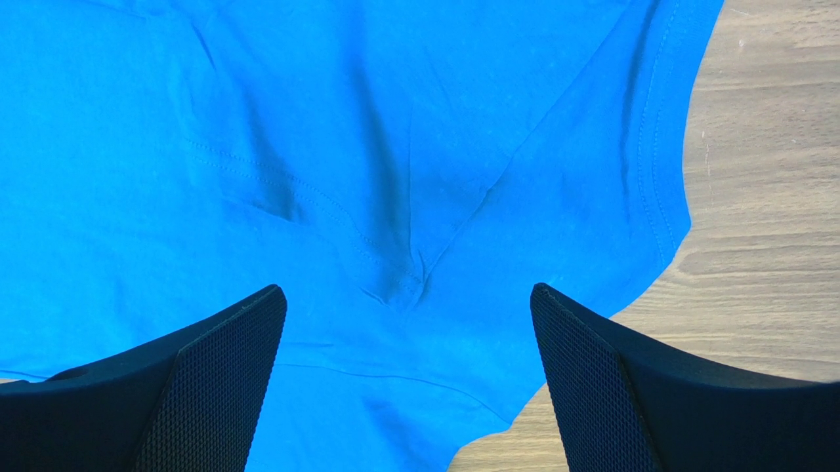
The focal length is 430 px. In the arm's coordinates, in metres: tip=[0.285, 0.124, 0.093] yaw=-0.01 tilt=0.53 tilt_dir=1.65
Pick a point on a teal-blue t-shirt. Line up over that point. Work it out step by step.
Teal-blue t-shirt: at (398, 156)
Spot straight below the gripper: (420, 224)
Offset right in the image: about -0.010 m
Offset up in the image: about 0.036 m
Image right, in the arm's axes = (cos(yaw), sin(yaw)) = (cos(-0.01), sin(-0.01)) = (1.000, -0.010)
Image up, in the arm's axes = (-sin(yaw), cos(yaw)) = (0.010, 1.000)
Move = offset right * image right + offset up * image up = -0.010 * (1.000, -0.010) + 0.036 * (0.010, 1.000) = (-0.010, 0.036) m
Goal = tip + move = (0.285, 0.124) + (-0.010, 0.036) = (0.275, 0.160) m
Length of the move = sqrt((-0.010)^2 + 0.036^2) = 0.037 m
Already lined up (within 0.02 m)? 0.037 >= 0.02, so no
